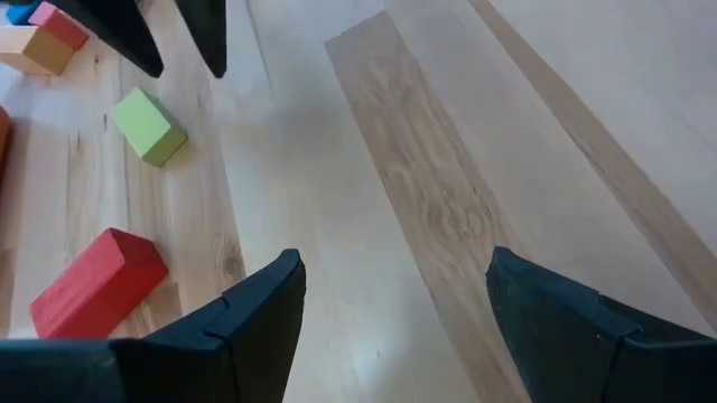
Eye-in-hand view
How far left or right should I steer the arm to line up with the green block near 147,127?
=> 15.7cm to the left.
Am I to the right of the red block near 99,283, meaning I should slide left? Reply YES or NO.
=> YES.
Gripper-frame vertical error to the red block near 99,283?
=> 4.9cm down.
